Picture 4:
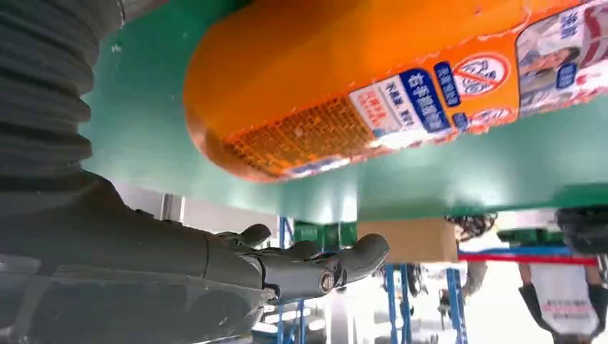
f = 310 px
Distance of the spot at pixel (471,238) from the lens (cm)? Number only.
77.4
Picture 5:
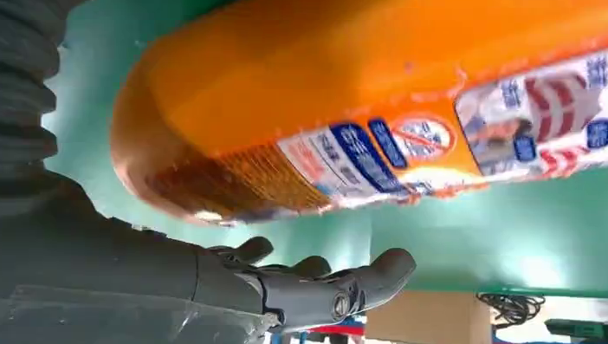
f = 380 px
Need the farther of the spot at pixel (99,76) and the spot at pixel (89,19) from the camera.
spot at pixel (99,76)
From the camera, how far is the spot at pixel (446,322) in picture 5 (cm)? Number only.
70.4
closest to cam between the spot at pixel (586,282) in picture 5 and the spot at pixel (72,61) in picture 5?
spot at pixel (72,61) in picture 5
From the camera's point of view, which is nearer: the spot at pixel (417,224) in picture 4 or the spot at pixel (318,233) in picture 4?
spot at pixel (417,224) in picture 4
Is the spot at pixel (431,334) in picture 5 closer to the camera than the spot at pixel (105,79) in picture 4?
No
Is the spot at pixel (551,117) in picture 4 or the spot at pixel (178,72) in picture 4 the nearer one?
spot at pixel (178,72) in picture 4
